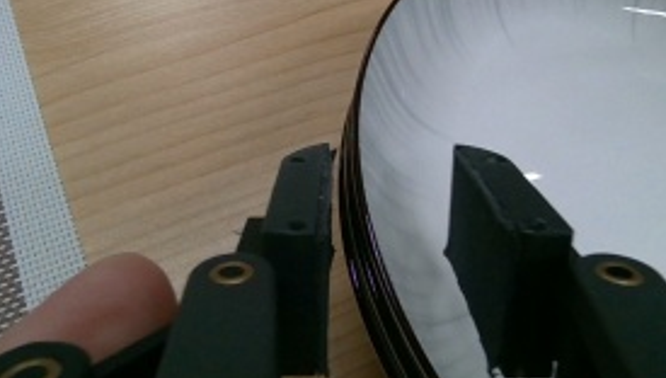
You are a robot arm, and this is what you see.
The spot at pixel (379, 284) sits 0.080 m from the camera.
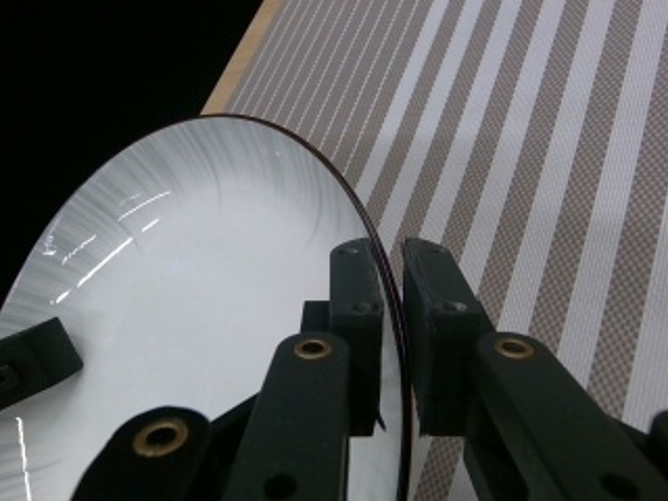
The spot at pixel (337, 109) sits 0.274 m from the camera.
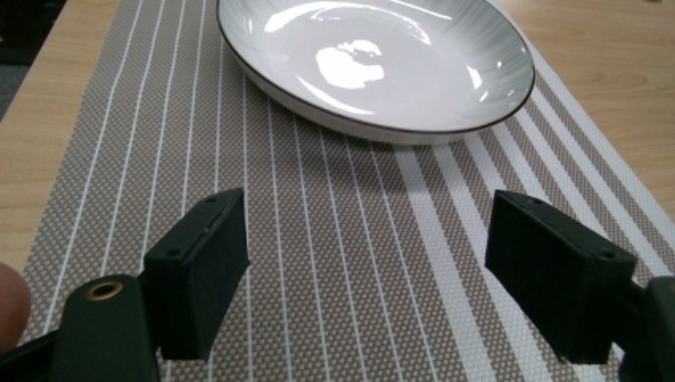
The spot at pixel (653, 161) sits 0.216 m from the camera.
